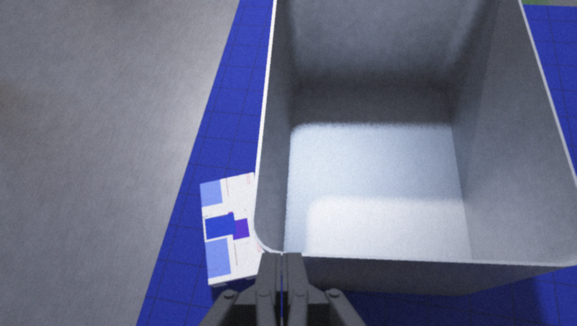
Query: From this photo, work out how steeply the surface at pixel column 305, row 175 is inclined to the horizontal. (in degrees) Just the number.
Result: 0
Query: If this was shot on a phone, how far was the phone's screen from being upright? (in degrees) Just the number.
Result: 64
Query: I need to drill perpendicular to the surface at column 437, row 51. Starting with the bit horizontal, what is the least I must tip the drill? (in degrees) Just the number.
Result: 0
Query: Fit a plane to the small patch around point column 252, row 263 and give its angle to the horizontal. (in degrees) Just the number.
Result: 0
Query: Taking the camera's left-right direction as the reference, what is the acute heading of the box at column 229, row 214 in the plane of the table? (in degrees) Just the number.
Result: 79
